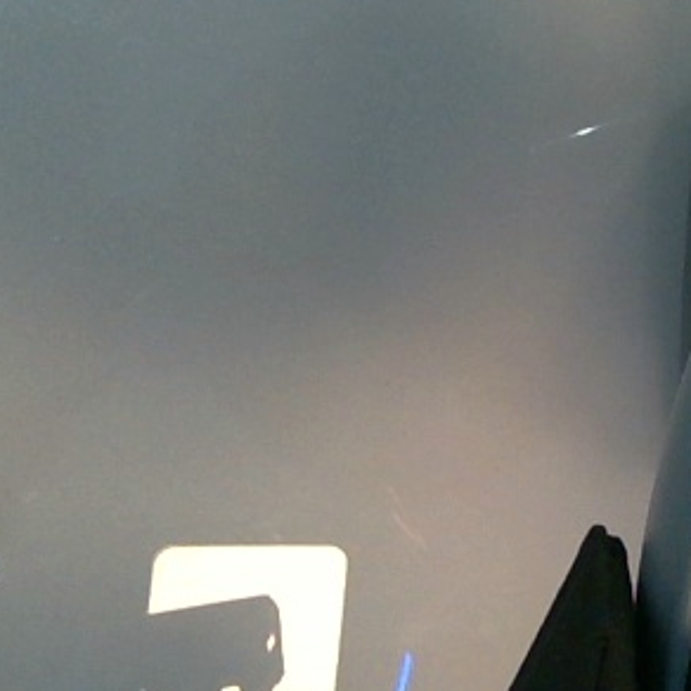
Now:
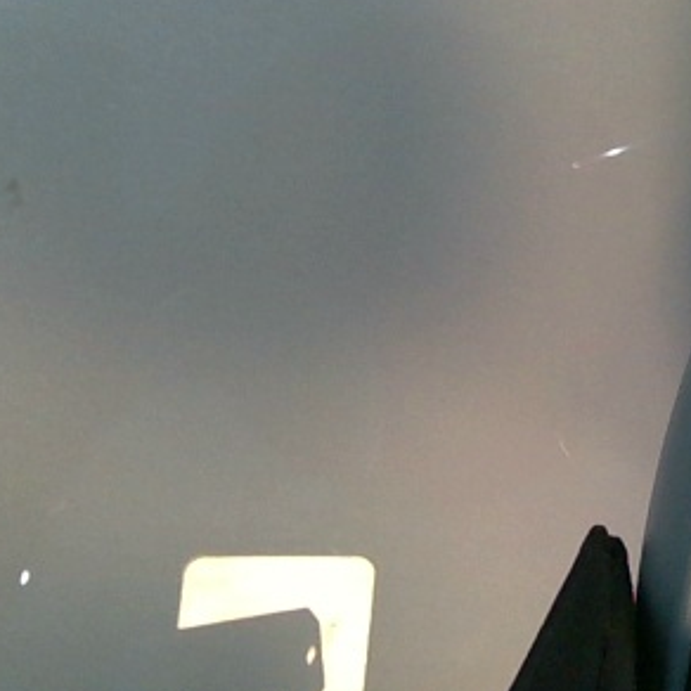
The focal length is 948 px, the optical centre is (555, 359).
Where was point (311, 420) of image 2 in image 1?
[270, 410]
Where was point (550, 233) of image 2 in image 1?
[507, 221]
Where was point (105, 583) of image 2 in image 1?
[65, 576]
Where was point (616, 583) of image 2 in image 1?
on the gripper
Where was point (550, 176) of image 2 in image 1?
[505, 164]
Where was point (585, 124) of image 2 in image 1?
[540, 112]
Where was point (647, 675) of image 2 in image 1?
on the gripper
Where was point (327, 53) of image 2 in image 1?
[278, 46]
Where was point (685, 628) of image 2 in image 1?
on the gripper
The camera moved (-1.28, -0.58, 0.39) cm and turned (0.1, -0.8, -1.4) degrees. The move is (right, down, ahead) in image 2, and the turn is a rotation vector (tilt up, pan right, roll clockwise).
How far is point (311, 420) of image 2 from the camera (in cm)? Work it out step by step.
Same point in image 1: (270, 410)
Lens distortion: small
Corrected for the turn = (270, 410) rotated by (-0.1, 0.8, 1.4) degrees = (283, 405)
Shift in x = 283 − 311 = -28 px
Pixels from centre = 283 − 555 = -272 px
Depth = (focal length × move right − pixels from centre × move ahead) / shift = (948 × (-1.28) − (-272) × 0.39) / (-28) = (-1213.44 − (-106.08)) / (-28) = -1107.36 / (-28) = 39.5 cm
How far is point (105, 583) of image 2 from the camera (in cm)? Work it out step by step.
Same point in image 1: (65, 576)
Lens distortion: small
Corrected for the turn = (65, 576) rotated by (-0.1, 0.8, 1.4) degrees = (76, 564)
Shift in x = 76 − 105 = -29 px
Pixels from centre = 76 − 555 = -479 px
Depth = (focal length × move right − pixels from centre × move ahead) / shift = (948 × (-1.28) − (-479) × 0.39) / (-29) = (-1213.44 − (-186.81)) / (-29) = -1026.63 / (-29) = 35.4 cm
